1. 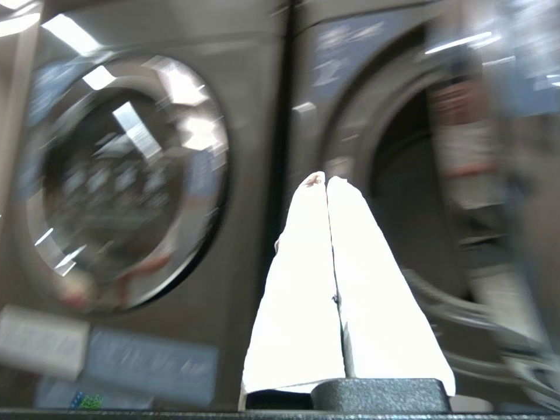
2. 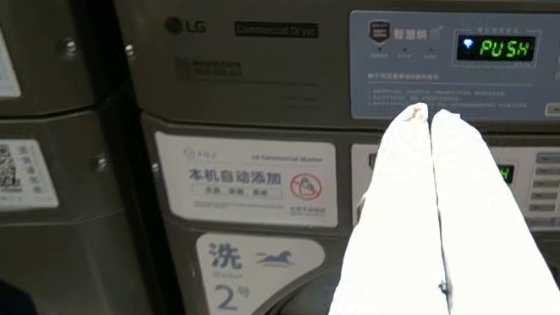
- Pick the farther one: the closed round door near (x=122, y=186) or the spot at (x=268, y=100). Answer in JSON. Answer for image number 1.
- {"answer": "closed round door near (x=122, y=186)"}
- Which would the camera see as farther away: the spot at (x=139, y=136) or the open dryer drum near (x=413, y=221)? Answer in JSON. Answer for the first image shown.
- {"answer": "spot at (x=139, y=136)"}
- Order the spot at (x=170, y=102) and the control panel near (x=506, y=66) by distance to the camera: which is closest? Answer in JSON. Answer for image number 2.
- {"answer": "control panel near (x=506, y=66)"}
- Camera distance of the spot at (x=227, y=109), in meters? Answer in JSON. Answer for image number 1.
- {"answer_m": 0.777}
